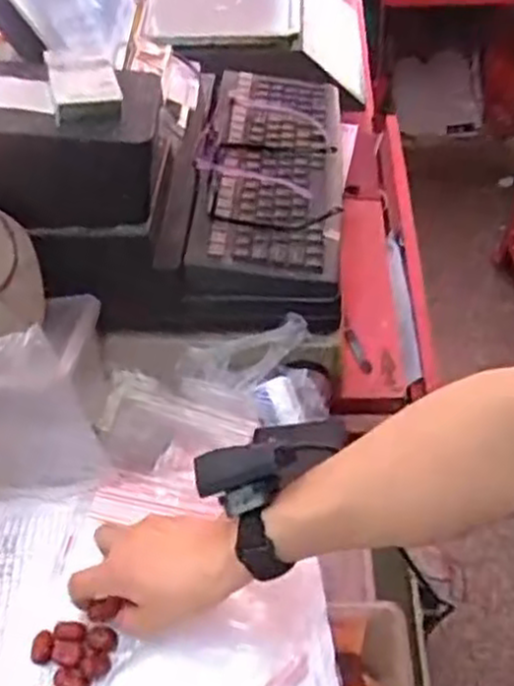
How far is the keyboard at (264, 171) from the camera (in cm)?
88.7
